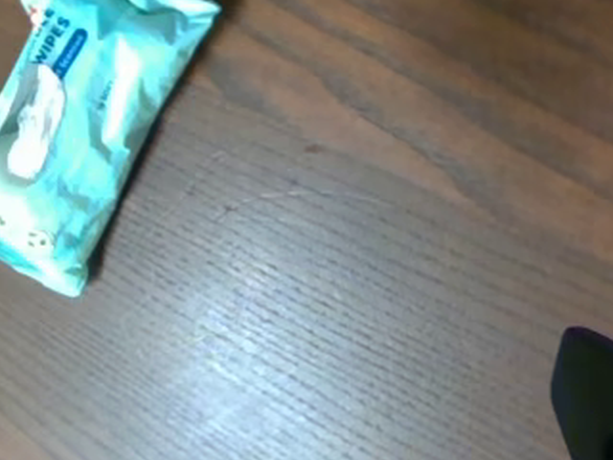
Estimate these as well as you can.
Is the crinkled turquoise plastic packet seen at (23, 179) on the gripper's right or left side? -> left
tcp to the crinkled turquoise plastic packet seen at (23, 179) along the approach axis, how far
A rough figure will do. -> 12 centimeters
